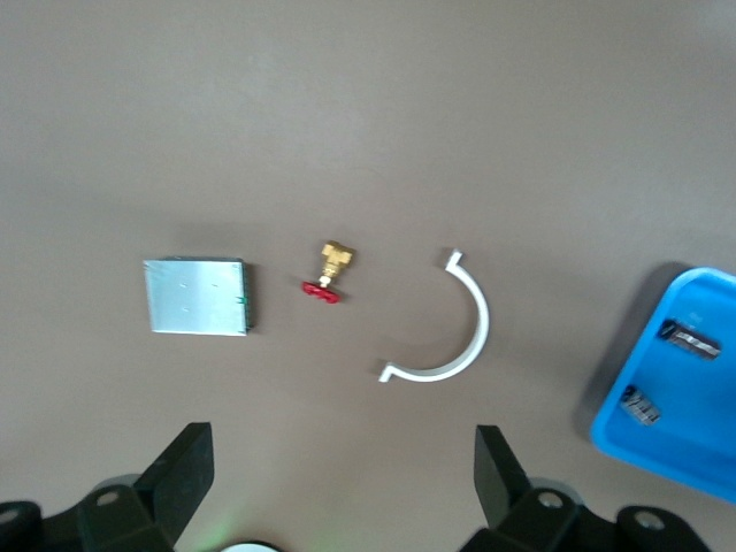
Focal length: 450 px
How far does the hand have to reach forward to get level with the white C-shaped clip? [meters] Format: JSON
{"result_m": 0.416}
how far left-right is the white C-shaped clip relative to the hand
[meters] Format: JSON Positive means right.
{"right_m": 0.090}
